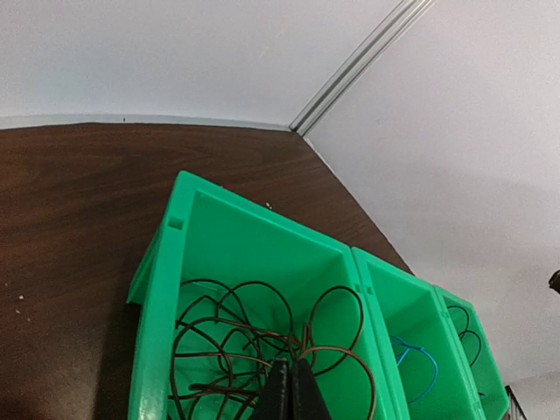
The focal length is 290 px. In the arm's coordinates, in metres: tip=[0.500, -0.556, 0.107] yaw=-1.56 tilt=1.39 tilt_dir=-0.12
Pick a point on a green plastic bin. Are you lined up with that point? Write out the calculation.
Green plastic bin: pixel (214, 235)
Spot straight below the gripper: (199, 410)
Offset right in the picture ≈ -0.031 m, ignoring height (the point only appears right of the landing spot because of the viewpoint)
Offset up in the picture ≈ 0.075 m
Picture right, in the arm's axes = (cos(yaw), sin(yaw)) = (cos(-1.56), sin(-1.56)) = (0.011, -1.000)
Picture up, in the arm's axes = (-sin(yaw), cos(yaw)) = (1.000, 0.011)
Move = offset right × picture right + offset up × picture up = -0.031 × (0.011, -1.000) + 0.075 × (1.000, 0.011) = (0.075, 0.032) m
Goal = tip + move = (0.500, -0.556) + (0.075, 0.032) = (0.575, -0.524) m
Length of the move = √(0.075² + 0.032²) = 0.082 m
Lined up (within 0.02 m)? 0.082 ≥ 0.02, so no
